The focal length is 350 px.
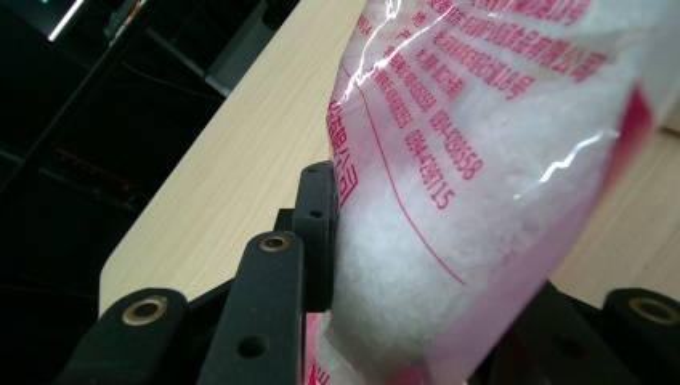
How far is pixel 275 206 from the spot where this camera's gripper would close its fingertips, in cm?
19.0

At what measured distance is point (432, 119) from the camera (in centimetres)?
7.5

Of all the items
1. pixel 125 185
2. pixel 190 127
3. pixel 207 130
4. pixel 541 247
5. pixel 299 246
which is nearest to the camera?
pixel 541 247

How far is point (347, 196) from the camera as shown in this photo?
87 mm

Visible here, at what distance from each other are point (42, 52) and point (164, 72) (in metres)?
0.392

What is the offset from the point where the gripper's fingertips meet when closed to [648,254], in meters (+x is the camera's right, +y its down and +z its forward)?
(0.103, 0.021, 0.015)

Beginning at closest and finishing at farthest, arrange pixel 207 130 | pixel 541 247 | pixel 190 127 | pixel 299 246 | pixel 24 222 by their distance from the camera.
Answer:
pixel 541 247 < pixel 299 246 < pixel 207 130 < pixel 24 222 < pixel 190 127

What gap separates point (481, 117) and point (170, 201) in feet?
1.474

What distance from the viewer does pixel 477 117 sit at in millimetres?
65

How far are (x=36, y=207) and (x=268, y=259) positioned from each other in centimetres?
146.4

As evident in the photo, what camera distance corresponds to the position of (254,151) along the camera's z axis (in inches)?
14.29

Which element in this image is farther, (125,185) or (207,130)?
(125,185)

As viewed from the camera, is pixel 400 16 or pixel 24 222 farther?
pixel 24 222

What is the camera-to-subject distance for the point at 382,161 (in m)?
0.081

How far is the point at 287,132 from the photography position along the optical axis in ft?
1.107

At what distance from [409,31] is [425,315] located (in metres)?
0.072

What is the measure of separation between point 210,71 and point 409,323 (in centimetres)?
163.7

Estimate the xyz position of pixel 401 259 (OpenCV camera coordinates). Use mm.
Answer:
(12, 13, 68)

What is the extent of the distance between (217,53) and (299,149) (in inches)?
56.80

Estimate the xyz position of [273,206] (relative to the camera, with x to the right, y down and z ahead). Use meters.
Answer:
(-0.056, 0.011, 0.293)

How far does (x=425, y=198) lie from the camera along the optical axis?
67mm

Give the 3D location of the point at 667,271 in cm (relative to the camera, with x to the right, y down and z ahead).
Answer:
(11.5, 2.8, 12.1)

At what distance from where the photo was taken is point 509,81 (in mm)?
63

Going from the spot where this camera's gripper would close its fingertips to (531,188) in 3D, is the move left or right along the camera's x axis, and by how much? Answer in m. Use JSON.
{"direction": "right", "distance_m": 0.020}

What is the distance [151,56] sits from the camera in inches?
54.02

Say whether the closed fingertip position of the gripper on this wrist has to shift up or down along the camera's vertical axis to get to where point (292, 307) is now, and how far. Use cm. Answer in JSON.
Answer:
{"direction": "down", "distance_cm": 1.7}

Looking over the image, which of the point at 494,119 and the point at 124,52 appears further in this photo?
the point at 124,52
